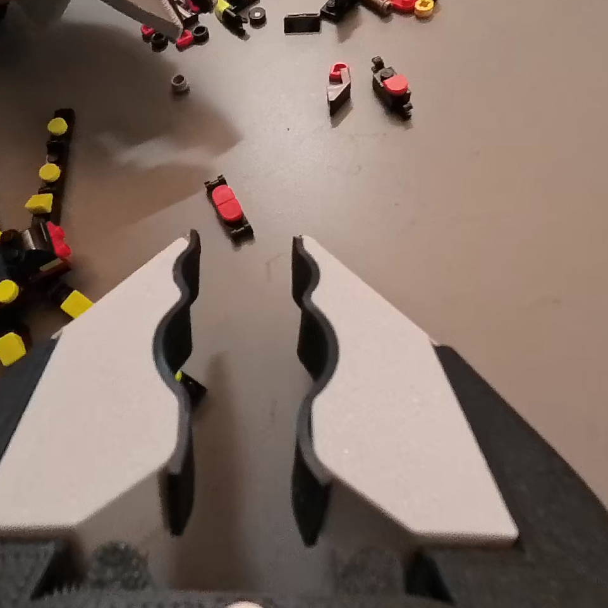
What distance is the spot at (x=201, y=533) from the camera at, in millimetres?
Its depth is about 149 mm.

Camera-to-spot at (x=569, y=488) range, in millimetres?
74 mm from the camera.

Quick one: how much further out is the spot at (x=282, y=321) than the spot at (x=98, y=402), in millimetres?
It's 94 mm deeper.

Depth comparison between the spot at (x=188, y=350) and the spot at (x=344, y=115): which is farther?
The spot at (x=344, y=115).

